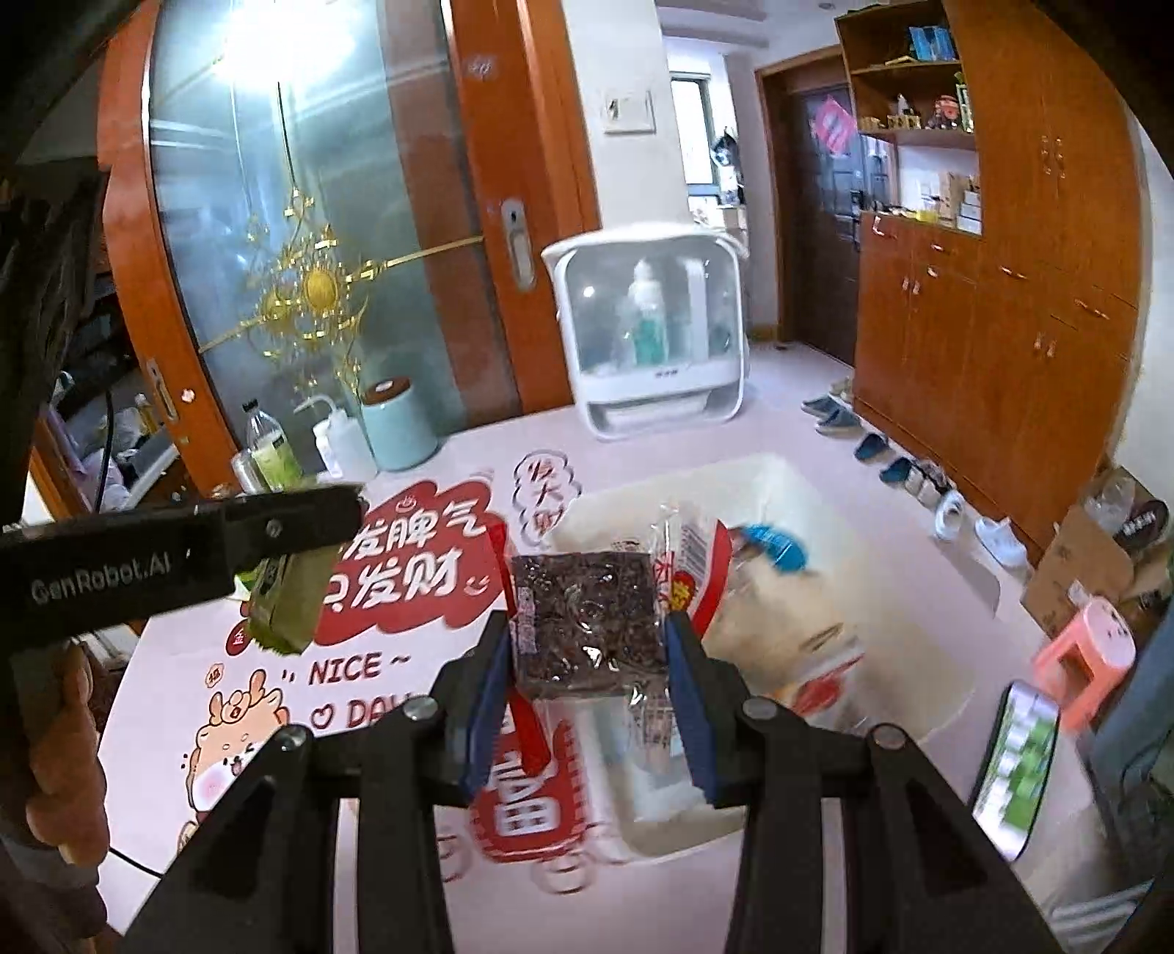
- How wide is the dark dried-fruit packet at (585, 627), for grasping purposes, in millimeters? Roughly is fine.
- About 41 mm
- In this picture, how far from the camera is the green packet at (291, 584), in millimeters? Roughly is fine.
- About 119 mm
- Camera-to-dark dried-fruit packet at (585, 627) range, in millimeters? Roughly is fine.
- About 122 mm
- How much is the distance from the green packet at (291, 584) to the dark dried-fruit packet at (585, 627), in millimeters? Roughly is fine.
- About 94 mm
